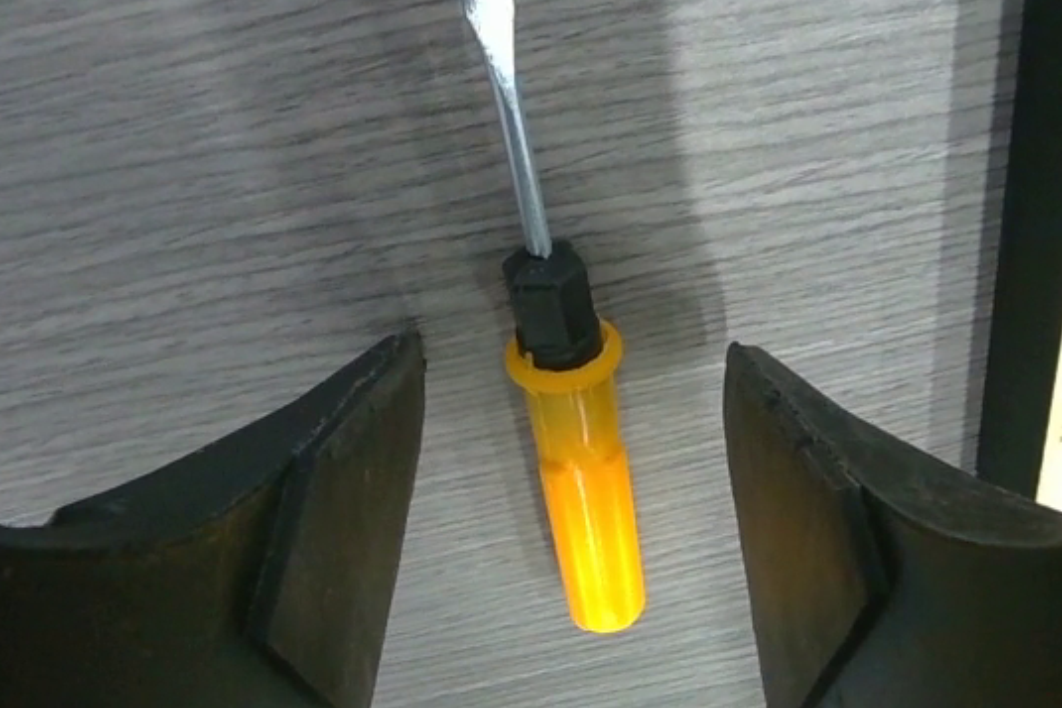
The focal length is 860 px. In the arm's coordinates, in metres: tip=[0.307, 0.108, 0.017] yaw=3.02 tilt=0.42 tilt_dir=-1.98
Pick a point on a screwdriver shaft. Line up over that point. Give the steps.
Screwdriver shaft: pixel (489, 0)
Spot straight below the gripper: (570, 356)
Gap right in the image ≈ -0.011 m
Gap up in the image ≈ 0.060 m
Image right, in the arm's axes = (cos(yaw), sin(yaw)) = (cos(3.02), sin(3.02)) = (-0.993, 0.121)
Image up, in the arm's axes = (-sin(yaw), cos(yaw)) = (-0.121, -0.993)
Move = gap right × image right + gap up × image up = -0.011 × (-0.993, 0.121) + 0.060 × (-0.121, -0.993) = (0.004, -0.061) m
Target = tip + move = (0.307, 0.108) + (0.004, -0.061) = (0.311, 0.047) m
Length of the move = √(0.004² + (-0.061)²) = 0.061 m
Lined up already (within 0.02 m)? 0.061 ≥ 0.02, so no
